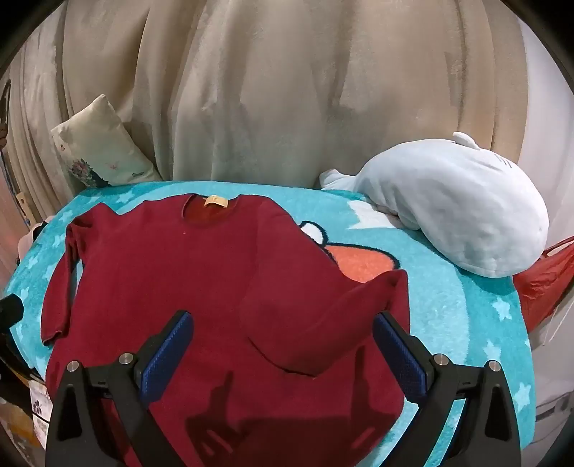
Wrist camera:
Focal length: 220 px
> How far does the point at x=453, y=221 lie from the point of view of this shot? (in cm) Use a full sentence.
The point at x=453, y=221 is at a depth of 25.3 centimeters.
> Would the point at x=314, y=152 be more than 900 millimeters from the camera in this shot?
No.
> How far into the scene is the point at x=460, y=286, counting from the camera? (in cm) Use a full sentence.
From where the picture was taken, the point at x=460, y=286 is about 24.6 centimeters away.
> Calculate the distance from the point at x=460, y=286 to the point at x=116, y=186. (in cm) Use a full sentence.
The vector from the point at x=460, y=286 to the point at x=116, y=186 has a length of 80.5 centimeters.
